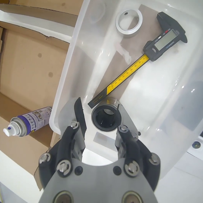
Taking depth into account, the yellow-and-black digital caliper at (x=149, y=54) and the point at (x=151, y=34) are 1.7 inches apart.
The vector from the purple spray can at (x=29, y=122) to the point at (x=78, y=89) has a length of 4.6 inches.
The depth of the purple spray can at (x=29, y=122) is 6.7 inches.
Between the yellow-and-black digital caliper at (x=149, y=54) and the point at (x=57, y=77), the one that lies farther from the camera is the point at (x=57, y=77).
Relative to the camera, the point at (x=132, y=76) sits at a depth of 7.8 inches.
